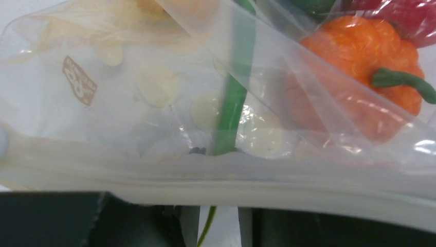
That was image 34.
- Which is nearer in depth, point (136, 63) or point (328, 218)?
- Point (328, 218).
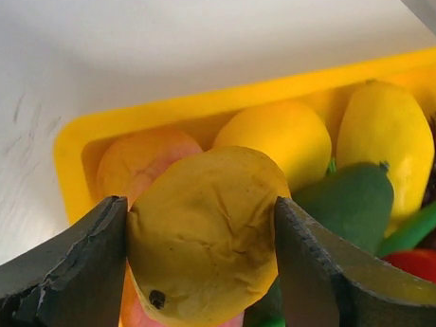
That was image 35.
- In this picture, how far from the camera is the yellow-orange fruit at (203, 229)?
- 12.7 centimetres.
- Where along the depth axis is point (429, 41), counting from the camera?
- 36.9 centimetres.
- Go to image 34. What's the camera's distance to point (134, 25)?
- 16.2 centimetres.
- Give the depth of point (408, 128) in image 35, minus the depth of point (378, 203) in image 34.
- 24.8 centimetres.
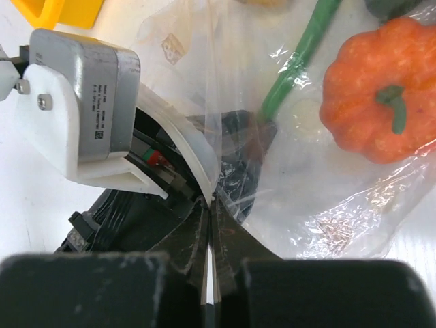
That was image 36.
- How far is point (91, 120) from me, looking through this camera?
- 11.5 centimetres.
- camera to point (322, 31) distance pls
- 22.0 centimetres.
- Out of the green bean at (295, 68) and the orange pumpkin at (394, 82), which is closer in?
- The orange pumpkin.
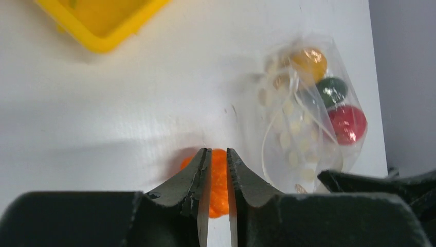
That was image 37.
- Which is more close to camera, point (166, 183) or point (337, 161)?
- Point (166, 183).
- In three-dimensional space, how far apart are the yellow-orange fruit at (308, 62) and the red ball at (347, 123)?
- 14.1 centimetres.
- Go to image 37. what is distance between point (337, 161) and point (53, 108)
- 47.1 centimetres.
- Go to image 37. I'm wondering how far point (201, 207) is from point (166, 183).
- 1.7 centimetres.
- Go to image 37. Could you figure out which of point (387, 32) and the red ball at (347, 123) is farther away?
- Point (387, 32).
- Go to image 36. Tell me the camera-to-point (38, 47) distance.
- 10.6 centimetres.
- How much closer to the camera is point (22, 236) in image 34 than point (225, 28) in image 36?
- 23.0 centimetres.
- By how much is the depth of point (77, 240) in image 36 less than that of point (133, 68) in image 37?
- 11.5 centimetres.
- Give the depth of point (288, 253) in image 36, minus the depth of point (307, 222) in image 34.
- 22.6 centimetres.
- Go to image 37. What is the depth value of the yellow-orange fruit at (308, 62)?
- 42.6 centimetres.
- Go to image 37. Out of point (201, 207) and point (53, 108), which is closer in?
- Point (201, 207).
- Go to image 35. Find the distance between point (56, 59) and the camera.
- 23.3 centimetres.
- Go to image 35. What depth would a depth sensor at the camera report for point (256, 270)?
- 13.3 centimetres.
